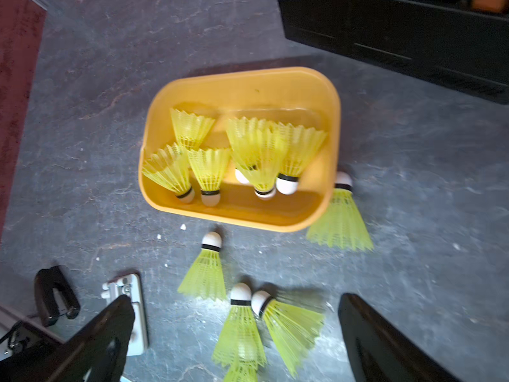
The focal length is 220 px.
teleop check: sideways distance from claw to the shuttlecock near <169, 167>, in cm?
8.2 centimetres left
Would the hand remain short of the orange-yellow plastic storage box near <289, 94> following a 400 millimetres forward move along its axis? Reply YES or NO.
NO
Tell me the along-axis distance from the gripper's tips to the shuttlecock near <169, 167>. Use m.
0.184 metres
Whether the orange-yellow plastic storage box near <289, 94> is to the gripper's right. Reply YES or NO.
YES
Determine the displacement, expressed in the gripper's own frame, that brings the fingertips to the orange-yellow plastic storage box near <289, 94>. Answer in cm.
6.5 centimetres right, 6.1 centimetres up and 22.6 centimetres forward
